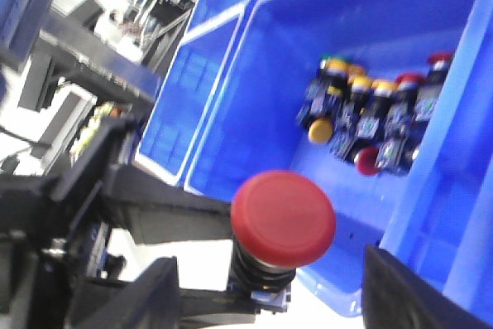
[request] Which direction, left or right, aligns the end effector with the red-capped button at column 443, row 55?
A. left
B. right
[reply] B. right
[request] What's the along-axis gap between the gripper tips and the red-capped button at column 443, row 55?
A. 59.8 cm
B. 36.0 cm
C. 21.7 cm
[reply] B. 36.0 cm
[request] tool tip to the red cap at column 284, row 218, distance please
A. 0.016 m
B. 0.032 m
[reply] B. 0.032 m
